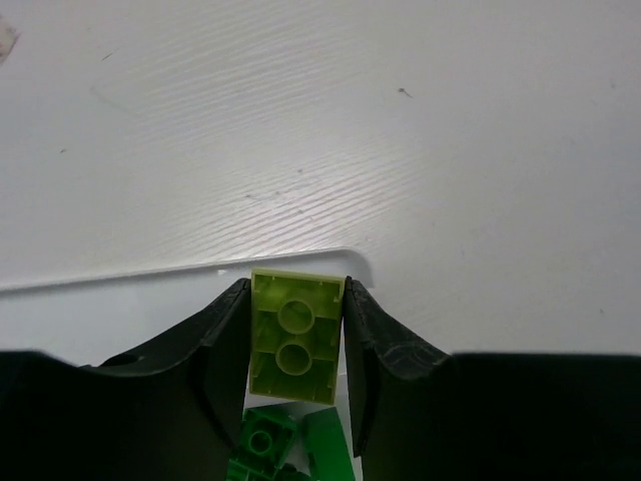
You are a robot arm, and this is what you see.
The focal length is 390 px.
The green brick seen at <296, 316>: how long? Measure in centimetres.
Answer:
Around 4.4cm, longest side.
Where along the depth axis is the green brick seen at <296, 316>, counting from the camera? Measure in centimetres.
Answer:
I'd say 13.5cm.
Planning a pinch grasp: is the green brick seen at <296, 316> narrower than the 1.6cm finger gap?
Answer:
no
